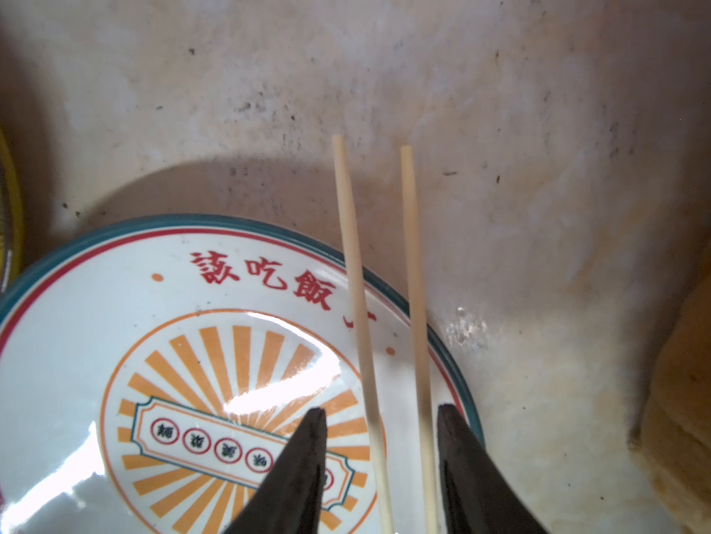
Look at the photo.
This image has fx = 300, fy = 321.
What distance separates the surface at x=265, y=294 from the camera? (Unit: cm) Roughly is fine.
12 cm

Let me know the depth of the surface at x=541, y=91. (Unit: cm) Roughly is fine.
11 cm

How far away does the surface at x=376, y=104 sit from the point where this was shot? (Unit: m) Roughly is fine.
0.11 m

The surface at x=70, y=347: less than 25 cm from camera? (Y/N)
Y

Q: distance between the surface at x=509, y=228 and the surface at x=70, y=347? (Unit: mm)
185 mm

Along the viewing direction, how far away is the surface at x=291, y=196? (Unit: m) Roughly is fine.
0.12 m

